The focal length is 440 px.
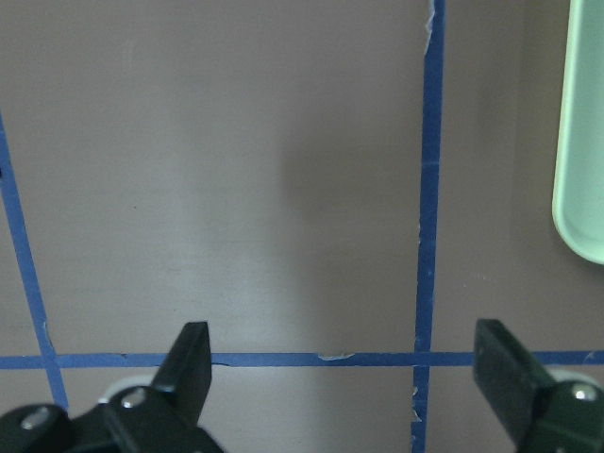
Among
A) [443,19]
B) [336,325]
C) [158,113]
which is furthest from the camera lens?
[336,325]

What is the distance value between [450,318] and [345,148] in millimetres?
118

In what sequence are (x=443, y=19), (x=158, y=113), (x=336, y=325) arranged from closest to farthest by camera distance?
1. (x=443, y=19)
2. (x=158, y=113)
3. (x=336, y=325)

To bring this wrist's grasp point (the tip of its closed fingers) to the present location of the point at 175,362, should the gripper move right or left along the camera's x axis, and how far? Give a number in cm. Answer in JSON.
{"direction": "left", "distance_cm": 4.7}

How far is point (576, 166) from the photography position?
0.749 feet

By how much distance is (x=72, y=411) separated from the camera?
0.968ft

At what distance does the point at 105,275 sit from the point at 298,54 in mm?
170

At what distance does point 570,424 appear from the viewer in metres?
0.09

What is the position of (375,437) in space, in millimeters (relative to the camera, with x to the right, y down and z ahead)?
(42, 138, 287)

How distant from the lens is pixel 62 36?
227mm

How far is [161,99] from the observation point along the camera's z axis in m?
0.23

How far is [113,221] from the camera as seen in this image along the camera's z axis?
254 millimetres

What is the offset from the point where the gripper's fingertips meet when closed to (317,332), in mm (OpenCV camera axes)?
(-7, 27, 108)

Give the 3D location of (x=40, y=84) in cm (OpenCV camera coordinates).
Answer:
(-14.4, -7.5, 23.4)

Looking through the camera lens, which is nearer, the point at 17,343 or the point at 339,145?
the point at 339,145

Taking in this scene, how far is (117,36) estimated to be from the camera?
225 millimetres

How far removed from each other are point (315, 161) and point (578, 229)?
0.477 feet

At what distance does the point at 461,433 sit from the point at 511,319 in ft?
0.28

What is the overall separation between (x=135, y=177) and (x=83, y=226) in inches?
1.75

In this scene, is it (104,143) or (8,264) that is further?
(8,264)

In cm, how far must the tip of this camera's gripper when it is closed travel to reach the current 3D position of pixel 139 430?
8.6

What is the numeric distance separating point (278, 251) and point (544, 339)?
16.5cm

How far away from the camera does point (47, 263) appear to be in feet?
0.87

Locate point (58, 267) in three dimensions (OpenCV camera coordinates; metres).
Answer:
(-0.151, 0.026, 0.265)

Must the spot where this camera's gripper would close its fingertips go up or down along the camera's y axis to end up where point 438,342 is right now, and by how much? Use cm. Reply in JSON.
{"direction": "down", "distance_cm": 3.2}

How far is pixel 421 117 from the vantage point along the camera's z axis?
0.23 metres
